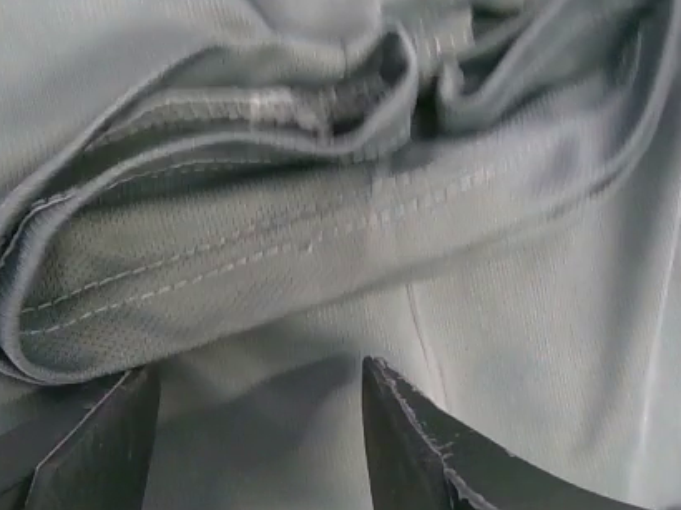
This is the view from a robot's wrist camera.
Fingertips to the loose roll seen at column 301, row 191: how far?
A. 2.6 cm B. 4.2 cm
B
